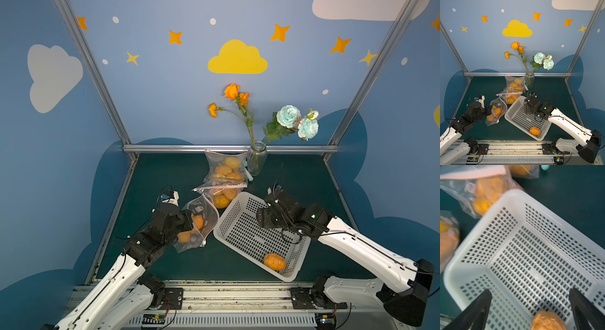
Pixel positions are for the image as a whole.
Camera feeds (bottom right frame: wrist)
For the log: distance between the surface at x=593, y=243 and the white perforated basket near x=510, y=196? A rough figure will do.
207 mm
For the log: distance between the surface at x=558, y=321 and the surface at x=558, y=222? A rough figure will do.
219 mm
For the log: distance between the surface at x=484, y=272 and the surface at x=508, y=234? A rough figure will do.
135 mm
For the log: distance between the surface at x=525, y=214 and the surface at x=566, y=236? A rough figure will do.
126 mm
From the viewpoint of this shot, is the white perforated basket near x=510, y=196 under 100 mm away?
no
